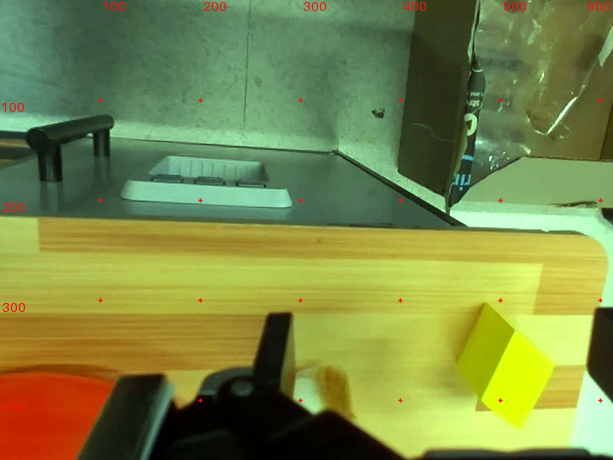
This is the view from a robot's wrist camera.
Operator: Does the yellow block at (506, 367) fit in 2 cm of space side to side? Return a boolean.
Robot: False
